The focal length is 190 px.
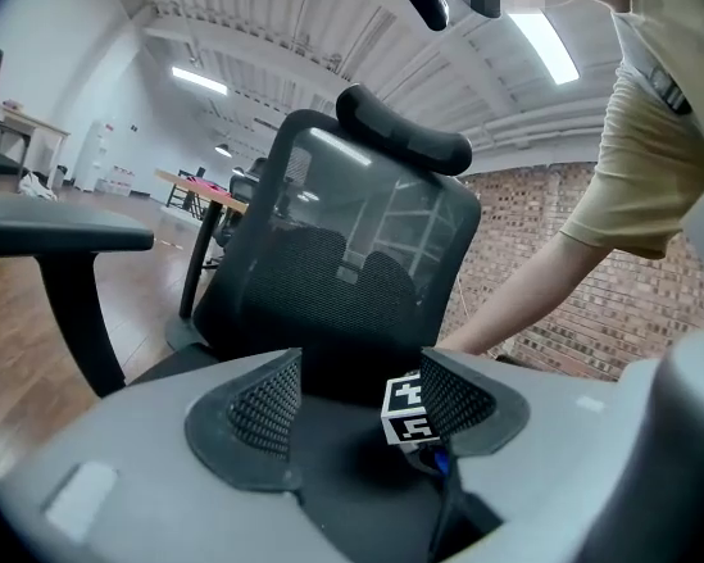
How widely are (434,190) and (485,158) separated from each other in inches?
99.55

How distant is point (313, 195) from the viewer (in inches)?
13.39

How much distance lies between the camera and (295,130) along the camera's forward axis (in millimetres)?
334

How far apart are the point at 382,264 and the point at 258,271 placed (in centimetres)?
22.3

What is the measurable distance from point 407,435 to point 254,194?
0.44 metres

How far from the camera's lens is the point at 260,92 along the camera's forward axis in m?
2.51

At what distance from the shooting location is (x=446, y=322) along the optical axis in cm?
195.3

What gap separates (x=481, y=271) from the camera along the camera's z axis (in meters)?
1.74

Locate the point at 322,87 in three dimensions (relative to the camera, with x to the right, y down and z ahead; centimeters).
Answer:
(-41.6, -249.4, 177.6)

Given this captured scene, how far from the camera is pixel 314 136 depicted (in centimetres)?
34.5

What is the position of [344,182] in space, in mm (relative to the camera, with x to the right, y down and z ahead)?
(-17, -198, 356)

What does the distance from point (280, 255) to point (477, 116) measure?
287.9 centimetres

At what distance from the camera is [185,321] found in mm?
914

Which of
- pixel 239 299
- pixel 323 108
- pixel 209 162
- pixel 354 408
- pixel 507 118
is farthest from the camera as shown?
pixel 209 162

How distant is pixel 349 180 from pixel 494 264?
74.57 inches

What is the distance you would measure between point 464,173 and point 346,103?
2.65 m

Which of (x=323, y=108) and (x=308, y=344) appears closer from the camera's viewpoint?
(x=308, y=344)

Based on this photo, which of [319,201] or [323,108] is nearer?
[319,201]

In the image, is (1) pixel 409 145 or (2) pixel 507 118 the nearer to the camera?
(1) pixel 409 145

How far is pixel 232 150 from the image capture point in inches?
172.04

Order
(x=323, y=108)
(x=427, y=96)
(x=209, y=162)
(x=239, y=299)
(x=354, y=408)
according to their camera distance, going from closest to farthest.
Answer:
(x=239, y=299)
(x=354, y=408)
(x=427, y=96)
(x=323, y=108)
(x=209, y=162)

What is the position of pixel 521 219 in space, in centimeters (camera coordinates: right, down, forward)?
(163.9, -55.5, 143.0)

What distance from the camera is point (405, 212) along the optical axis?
14.97 inches
